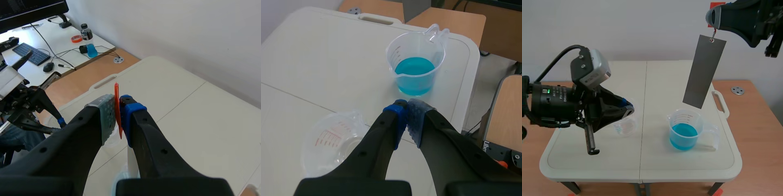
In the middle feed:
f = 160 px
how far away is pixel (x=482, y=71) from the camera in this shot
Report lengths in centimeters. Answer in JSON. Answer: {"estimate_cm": 126.9}
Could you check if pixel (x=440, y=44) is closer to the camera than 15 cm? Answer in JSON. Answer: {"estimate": false}
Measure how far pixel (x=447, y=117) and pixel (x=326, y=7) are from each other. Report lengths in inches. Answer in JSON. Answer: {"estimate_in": 31.5}
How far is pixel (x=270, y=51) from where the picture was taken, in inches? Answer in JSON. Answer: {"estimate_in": 16.8}
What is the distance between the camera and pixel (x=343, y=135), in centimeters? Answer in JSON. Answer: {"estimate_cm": 24.3}
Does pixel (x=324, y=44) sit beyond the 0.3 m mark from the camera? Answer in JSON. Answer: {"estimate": true}
